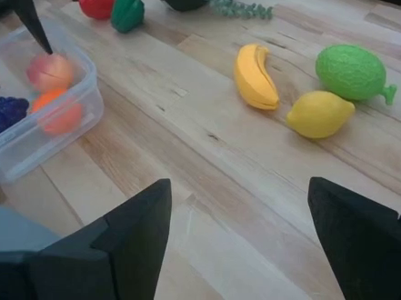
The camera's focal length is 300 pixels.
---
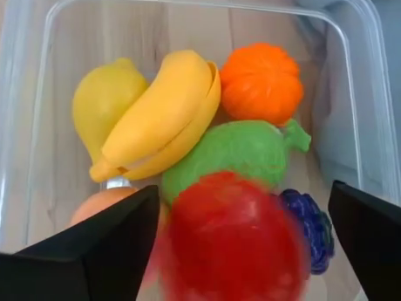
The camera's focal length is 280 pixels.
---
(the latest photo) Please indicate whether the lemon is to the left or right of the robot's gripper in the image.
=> left
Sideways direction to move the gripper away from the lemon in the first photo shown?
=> left
